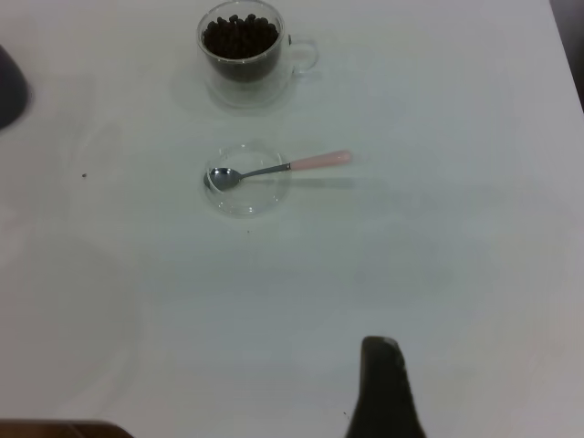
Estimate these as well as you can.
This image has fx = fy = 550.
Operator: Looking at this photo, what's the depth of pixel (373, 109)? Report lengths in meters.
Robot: 0.584 meters
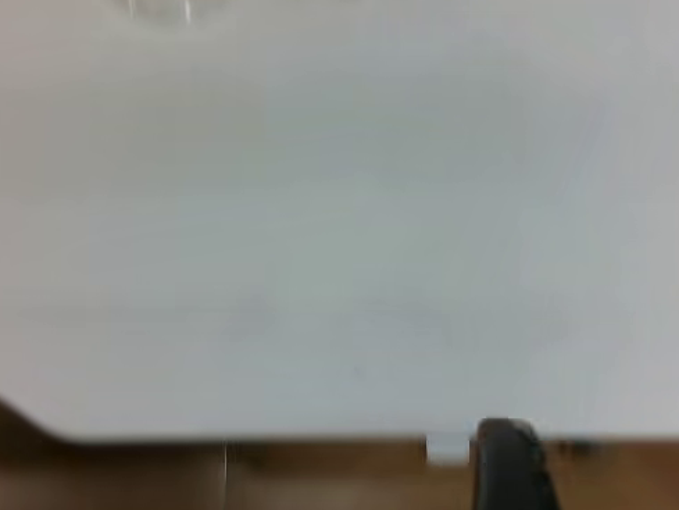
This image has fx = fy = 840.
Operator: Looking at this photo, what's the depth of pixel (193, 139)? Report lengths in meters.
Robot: 0.463 meters
